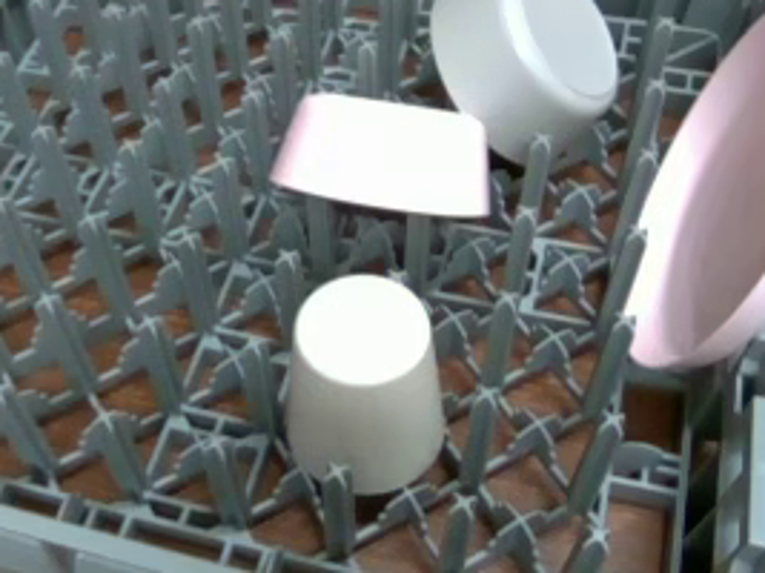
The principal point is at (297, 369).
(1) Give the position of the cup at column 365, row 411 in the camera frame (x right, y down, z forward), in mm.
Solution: (29, 17, 390)
